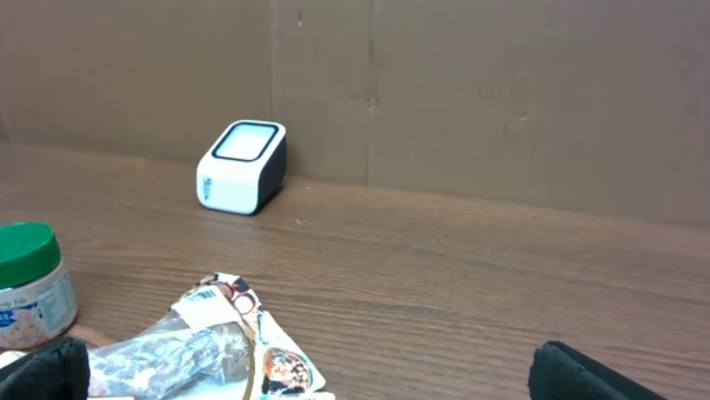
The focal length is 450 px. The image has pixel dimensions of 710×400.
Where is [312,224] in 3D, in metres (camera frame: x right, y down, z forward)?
(-0.053, 0.029, 0.545)

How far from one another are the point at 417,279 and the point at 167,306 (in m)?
0.24

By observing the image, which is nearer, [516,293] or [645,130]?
[516,293]

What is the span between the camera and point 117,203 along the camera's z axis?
58.5 cm

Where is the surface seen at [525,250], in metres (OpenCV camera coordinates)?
(0.186, 0.055, 0.506)

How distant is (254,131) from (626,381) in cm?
56.8

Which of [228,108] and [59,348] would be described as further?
[228,108]

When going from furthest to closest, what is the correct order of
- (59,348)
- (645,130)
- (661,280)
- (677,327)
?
(645,130)
(661,280)
(677,327)
(59,348)

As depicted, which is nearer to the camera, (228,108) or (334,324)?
(334,324)

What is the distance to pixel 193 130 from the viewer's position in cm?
71.0

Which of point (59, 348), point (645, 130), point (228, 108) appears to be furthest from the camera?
point (228, 108)

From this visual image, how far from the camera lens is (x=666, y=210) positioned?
573 millimetres

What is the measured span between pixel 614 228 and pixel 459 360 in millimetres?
320

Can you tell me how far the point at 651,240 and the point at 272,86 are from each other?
0.51 m

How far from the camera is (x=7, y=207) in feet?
1.87

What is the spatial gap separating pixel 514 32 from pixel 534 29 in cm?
2.0

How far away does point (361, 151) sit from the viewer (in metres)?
0.65

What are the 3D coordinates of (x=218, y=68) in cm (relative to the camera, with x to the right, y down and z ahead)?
(-20.4, -19.6, 65.2)

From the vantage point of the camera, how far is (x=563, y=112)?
55.7cm

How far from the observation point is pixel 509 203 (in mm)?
612

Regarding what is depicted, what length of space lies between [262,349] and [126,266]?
0.710 feet

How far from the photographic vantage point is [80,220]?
541mm

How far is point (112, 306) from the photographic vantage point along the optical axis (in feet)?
1.29
